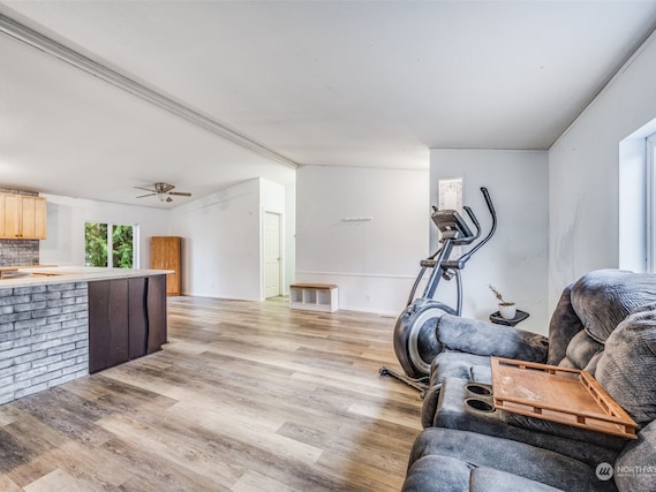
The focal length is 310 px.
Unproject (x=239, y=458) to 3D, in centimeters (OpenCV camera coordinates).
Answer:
(-49, 117, 169)

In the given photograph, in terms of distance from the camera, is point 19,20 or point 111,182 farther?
point 111,182

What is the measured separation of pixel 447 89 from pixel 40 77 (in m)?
3.28

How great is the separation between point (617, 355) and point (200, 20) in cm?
255

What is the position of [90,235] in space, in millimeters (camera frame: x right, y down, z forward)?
(-5128, -221, 6449)

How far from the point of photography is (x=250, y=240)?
663 cm

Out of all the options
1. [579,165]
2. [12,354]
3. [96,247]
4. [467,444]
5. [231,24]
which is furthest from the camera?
[96,247]

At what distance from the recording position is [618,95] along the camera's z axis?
2.10 meters

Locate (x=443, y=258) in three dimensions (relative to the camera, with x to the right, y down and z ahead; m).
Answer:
(1.13, 0.13, 3.14)

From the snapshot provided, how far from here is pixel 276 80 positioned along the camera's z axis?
2495 mm

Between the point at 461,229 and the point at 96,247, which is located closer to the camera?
the point at 461,229

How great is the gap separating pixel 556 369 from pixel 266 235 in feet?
19.7

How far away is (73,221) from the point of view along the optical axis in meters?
6.12

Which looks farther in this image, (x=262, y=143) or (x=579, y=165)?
(x=262, y=143)

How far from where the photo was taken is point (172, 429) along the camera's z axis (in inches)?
75.6

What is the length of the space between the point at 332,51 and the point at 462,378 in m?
2.11

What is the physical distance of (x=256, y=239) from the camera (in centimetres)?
656

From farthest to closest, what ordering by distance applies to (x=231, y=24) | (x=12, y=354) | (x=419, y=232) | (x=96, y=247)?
(x=96, y=247), (x=419, y=232), (x=12, y=354), (x=231, y=24)

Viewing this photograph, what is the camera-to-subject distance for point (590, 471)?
96 centimetres

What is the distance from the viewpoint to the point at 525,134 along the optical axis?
3.26 metres

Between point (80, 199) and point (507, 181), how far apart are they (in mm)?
7663

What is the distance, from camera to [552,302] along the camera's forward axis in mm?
3514

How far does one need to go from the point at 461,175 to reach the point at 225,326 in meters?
3.79
